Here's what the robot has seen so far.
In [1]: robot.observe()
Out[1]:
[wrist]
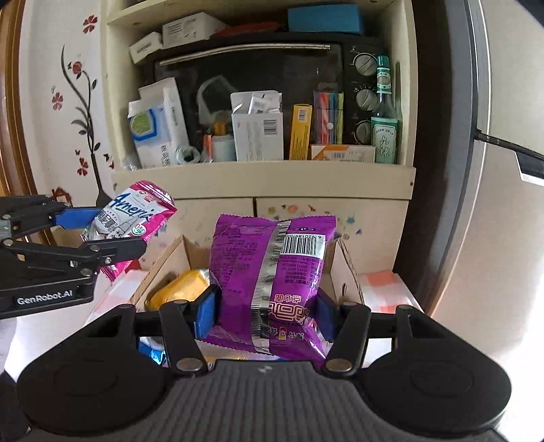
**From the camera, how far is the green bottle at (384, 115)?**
36.7 cm.

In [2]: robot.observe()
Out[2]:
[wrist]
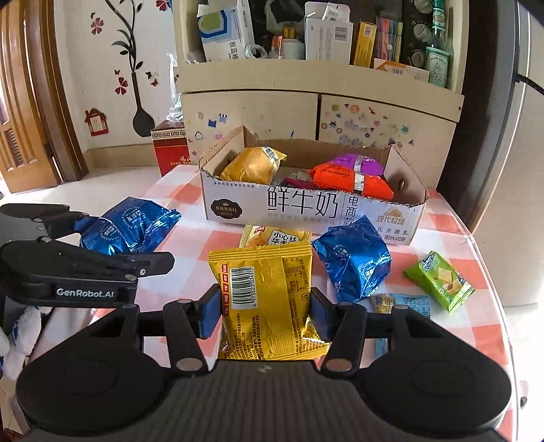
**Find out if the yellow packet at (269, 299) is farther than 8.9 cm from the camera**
Yes.

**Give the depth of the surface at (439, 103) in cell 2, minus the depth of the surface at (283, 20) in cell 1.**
-6.1 cm.

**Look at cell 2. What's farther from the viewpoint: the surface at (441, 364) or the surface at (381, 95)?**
The surface at (381, 95).

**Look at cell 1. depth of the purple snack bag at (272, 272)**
13.0 cm.

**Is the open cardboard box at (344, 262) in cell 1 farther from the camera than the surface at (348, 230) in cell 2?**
Yes.

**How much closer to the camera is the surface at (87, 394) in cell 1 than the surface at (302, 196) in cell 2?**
25.0 cm.

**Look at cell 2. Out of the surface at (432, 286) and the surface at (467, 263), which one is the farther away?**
The surface at (467, 263).

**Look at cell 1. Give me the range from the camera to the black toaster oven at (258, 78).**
39.3 cm.

